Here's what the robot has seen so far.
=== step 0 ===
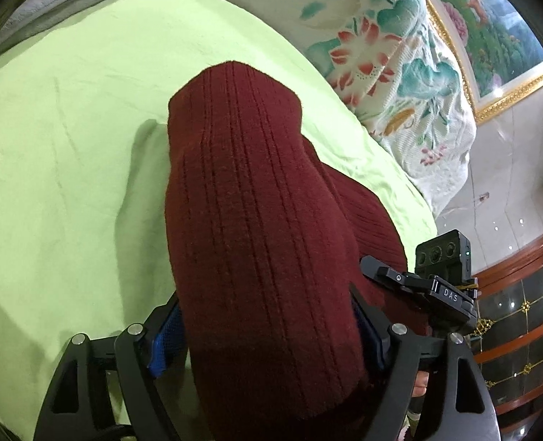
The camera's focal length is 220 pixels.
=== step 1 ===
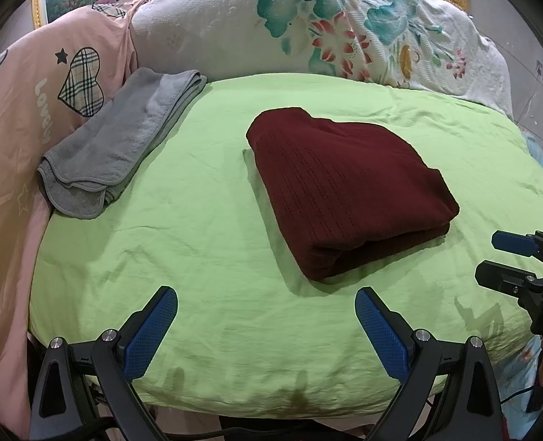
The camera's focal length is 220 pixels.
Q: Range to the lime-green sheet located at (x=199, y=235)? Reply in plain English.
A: Looks like 258 millimetres.
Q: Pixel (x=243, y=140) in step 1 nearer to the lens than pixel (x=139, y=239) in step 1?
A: Nope.
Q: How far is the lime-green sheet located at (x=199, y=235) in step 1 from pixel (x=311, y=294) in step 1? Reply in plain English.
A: Straight line: 147 millimetres.
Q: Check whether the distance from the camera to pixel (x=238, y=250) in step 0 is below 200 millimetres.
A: Yep.
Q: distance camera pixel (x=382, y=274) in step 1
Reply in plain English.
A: 211 millimetres, roughly.
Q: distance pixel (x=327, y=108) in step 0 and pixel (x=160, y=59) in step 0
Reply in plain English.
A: Estimated: 302 millimetres.
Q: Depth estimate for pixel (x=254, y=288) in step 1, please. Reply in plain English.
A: 212 millimetres, roughly.
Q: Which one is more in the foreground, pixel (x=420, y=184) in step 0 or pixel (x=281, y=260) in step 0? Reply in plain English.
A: Pixel (x=281, y=260) in step 0 is the nearer one.
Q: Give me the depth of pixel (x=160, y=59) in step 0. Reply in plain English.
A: Close to 149 millimetres.
